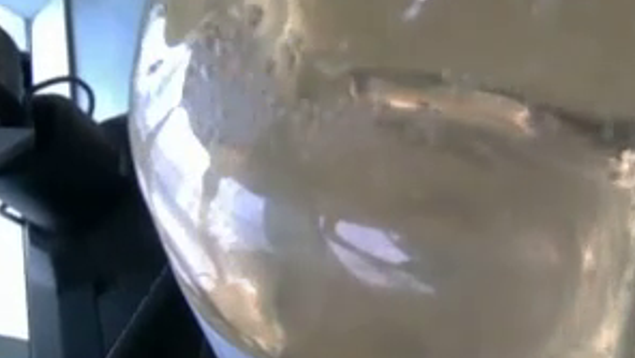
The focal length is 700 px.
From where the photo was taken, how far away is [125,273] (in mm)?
507

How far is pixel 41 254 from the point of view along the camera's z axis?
0.542 meters

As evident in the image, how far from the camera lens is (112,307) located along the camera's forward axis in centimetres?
49.7

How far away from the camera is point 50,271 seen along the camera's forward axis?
53.4 cm

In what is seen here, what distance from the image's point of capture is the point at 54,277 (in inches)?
20.82

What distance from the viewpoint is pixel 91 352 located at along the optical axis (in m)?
0.483
